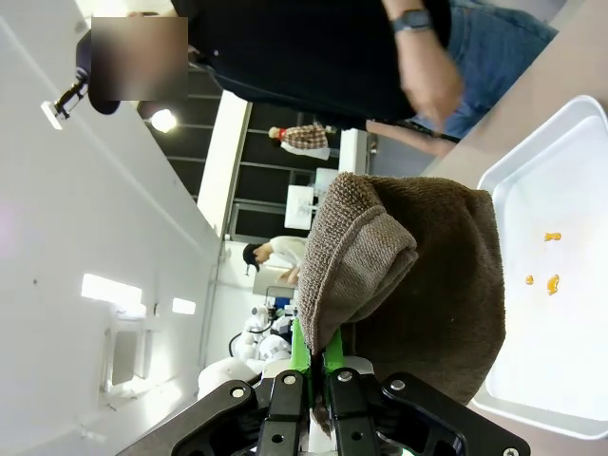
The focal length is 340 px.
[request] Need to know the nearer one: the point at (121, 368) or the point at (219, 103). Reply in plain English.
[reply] Comparing the point at (121, 368) and the point at (219, 103), the smaller distance from the camera belongs to the point at (121, 368).
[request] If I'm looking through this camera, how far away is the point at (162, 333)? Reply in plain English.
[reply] The photo places the point at (162, 333) at a depth of 12.2 feet.
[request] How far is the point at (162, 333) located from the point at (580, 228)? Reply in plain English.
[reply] The distance from the point at (162, 333) to the point at (580, 228) is 13.5 feet.
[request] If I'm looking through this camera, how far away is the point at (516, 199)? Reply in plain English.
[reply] From the lens, the point at (516, 199) is about 1.4 feet away.
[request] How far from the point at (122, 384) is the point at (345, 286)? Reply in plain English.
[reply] The real-world distance between the point at (345, 286) and the point at (122, 384) is approximately 10.9 feet.
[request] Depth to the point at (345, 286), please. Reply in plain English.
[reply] The photo places the point at (345, 286) at a depth of 0.4 feet.
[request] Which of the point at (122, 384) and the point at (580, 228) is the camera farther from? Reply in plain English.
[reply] Between the point at (122, 384) and the point at (580, 228), the greater distance from the camera belongs to the point at (122, 384).
